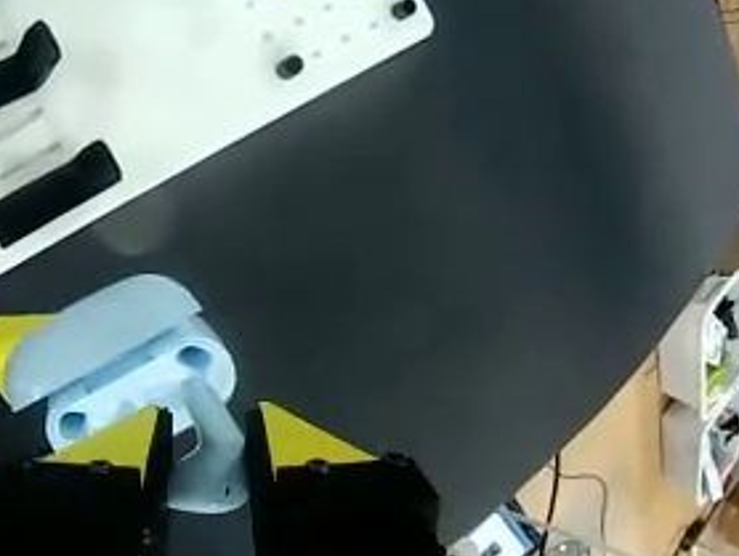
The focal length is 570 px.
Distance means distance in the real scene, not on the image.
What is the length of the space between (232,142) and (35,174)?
100mm

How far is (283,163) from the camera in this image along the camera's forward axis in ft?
0.942

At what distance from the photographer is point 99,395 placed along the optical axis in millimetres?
119

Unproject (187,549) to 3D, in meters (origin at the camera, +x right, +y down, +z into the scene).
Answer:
(-0.099, 0.167, 0.300)

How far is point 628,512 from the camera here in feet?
5.441

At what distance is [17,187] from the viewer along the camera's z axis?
0.225 meters

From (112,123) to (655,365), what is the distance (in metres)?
1.702

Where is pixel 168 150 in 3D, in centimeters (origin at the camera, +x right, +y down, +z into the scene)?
(-9.6, -6.2, 25.5)

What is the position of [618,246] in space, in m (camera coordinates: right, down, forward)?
(0.198, -0.019, 0.415)

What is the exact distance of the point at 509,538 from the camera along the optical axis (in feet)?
3.196

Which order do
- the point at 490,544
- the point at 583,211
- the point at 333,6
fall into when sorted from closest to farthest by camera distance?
the point at 333,6 < the point at 583,211 < the point at 490,544

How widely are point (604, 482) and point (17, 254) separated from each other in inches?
67.74

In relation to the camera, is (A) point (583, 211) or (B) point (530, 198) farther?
(A) point (583, 211)

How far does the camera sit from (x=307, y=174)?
0.964ft

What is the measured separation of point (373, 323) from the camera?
326 millimetres

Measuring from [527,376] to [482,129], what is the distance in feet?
0.569

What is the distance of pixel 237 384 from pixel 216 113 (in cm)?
14.4

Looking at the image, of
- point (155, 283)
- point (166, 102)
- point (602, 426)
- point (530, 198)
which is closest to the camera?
point (155, 283)

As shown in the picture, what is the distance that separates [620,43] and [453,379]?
11.39 inches

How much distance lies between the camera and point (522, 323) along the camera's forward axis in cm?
37.8

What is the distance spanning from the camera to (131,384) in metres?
0.123

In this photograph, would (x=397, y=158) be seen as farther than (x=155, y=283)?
Yes

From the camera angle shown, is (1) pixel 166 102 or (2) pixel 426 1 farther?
(2) pixel 426 1
